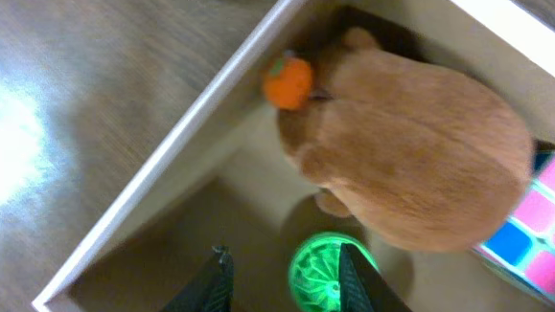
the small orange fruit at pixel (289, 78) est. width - 20 mm.
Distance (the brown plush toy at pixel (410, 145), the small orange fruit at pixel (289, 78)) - 51 mm.
